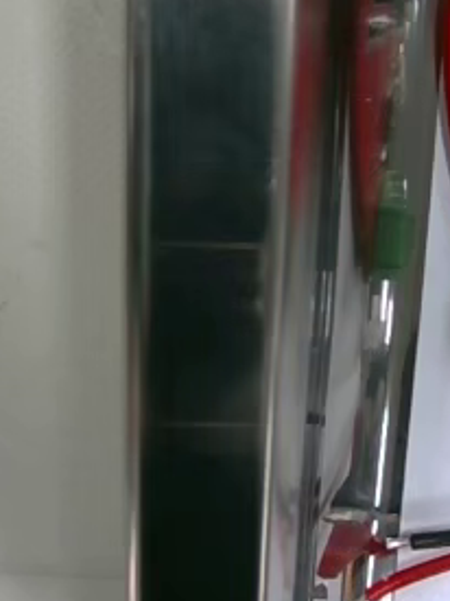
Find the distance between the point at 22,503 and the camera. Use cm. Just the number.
10.6
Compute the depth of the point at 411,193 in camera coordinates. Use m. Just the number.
0.092
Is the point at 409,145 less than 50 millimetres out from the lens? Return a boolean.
False
